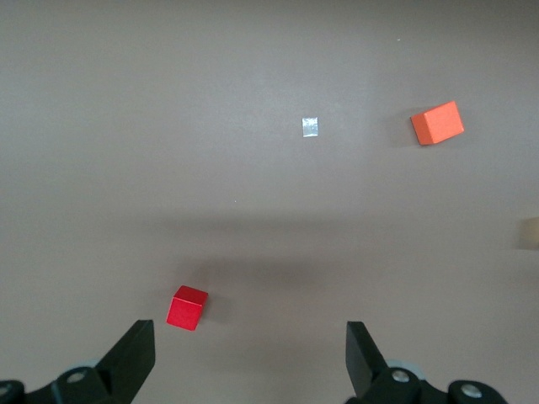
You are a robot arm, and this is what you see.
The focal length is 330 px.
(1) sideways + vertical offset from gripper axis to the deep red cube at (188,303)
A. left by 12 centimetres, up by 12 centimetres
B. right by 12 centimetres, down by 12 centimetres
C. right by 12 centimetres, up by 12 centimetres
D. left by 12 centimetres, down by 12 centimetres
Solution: D
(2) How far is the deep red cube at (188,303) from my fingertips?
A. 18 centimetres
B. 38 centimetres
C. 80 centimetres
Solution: B
